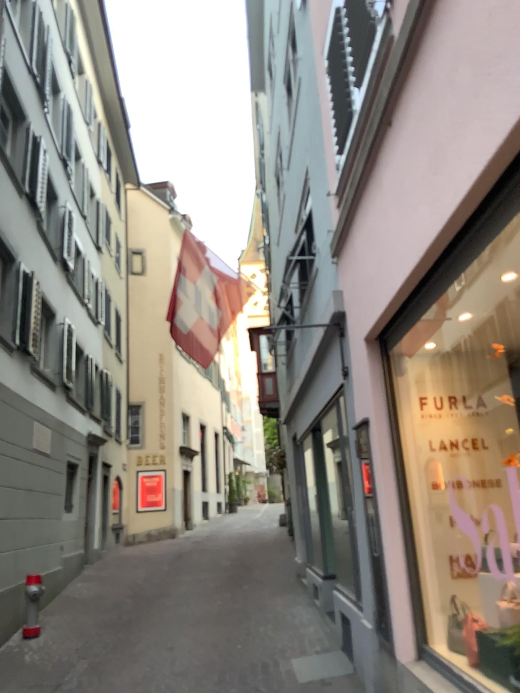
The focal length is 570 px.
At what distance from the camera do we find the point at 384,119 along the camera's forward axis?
332 cm

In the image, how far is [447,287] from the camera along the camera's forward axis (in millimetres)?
2969

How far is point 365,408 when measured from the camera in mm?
4191

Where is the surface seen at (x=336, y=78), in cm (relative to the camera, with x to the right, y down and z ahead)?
(54, -192, 411)

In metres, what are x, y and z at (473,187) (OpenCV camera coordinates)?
(0.82, -0.61, 2.20)

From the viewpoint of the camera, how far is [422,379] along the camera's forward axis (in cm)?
417

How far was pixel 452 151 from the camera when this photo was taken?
2.37 metres

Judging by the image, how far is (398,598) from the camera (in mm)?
3689

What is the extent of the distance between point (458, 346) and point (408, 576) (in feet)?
5.25

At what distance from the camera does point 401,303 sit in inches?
135

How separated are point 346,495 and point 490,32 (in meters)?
3.79

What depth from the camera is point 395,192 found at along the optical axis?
10.6 ft

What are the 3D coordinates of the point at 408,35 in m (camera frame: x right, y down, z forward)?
(0.72, -1.51, 2.77)

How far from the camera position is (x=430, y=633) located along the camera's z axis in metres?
3.70

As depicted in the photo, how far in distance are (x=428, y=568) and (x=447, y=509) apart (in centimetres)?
42
